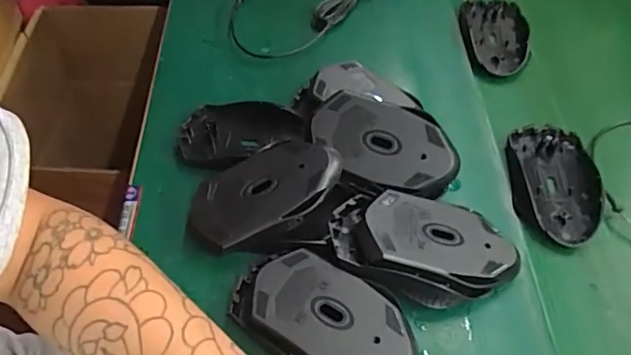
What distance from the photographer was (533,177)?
436 millimetres

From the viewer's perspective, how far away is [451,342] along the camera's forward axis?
34.8cm

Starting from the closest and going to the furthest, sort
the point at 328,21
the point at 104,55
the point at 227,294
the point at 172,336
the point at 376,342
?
the point at 172,336 → the point at 376,342 → the point at 227,294 → the point at 328,21 → the point at 104,55

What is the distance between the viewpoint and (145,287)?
0.30 metres

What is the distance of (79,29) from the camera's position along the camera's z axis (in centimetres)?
90.7

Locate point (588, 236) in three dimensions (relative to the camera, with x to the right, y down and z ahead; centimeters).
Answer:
(20.9, 4.5, 40.5)

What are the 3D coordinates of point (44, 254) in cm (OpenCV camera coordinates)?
(-15.5, 4.4, 30.3)

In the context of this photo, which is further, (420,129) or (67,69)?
(67,69)

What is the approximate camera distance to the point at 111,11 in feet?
2.81

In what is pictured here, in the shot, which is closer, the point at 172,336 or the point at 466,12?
the point at 172,336

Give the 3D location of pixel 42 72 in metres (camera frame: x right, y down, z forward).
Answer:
(-0.512, -0.196, 0.994)

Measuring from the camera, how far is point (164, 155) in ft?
1.71

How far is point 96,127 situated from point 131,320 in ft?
2.85

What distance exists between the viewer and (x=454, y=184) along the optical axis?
41.4 cm

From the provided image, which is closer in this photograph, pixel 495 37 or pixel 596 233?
pixel 596 233

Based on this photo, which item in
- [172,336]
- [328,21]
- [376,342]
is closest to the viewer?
[172,336]

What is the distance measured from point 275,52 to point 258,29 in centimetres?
4.8

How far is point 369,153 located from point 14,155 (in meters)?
0.23

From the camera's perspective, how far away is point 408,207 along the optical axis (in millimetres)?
373

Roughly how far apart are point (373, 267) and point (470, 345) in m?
0.08

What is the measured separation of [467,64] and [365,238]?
0.811ft

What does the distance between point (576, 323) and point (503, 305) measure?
5.3 centimetres

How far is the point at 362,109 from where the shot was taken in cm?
40.1
